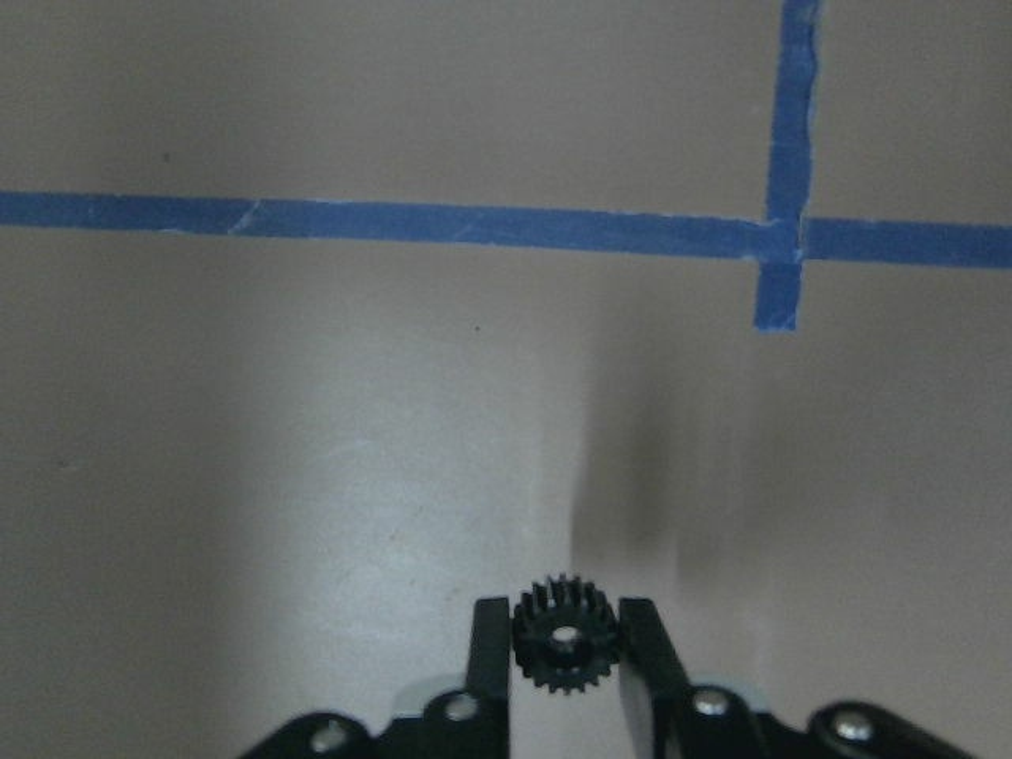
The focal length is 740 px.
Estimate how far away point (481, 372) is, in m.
0.191
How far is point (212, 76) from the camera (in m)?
0.200
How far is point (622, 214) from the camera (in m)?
0.183
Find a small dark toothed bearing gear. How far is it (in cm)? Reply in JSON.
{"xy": [563, 620], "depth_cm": 14.2}
